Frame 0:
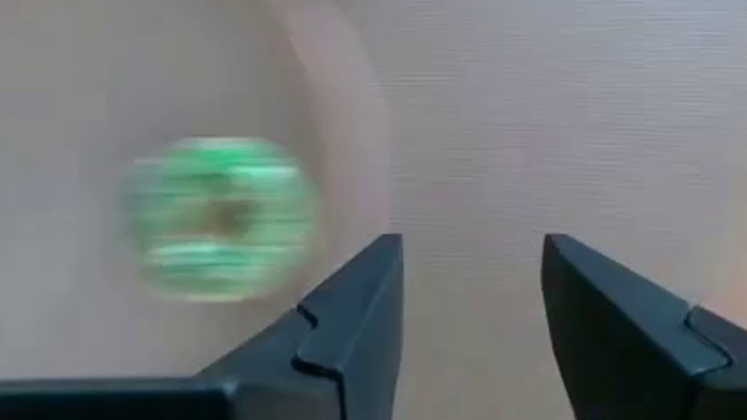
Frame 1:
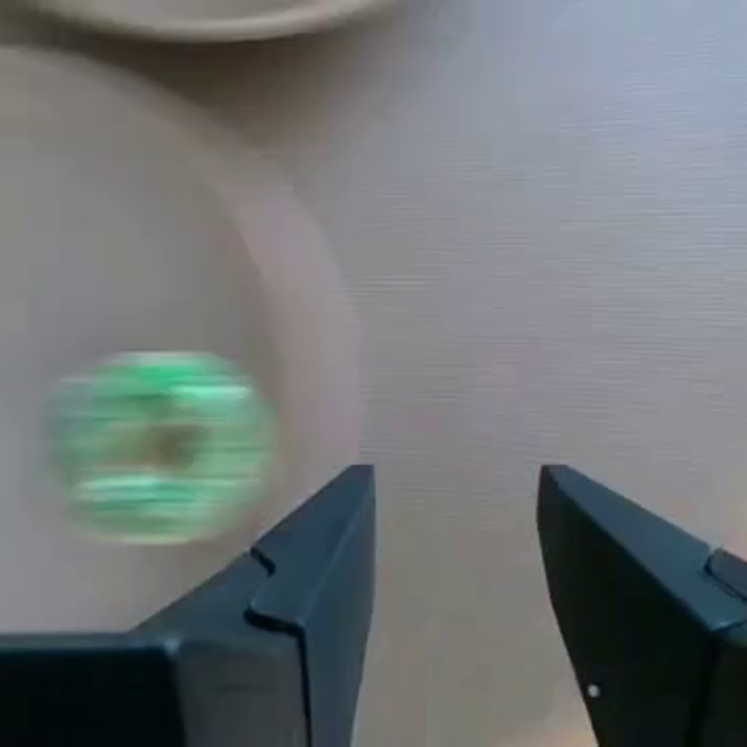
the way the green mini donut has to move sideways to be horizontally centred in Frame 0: right.
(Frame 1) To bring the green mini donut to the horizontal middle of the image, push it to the right.
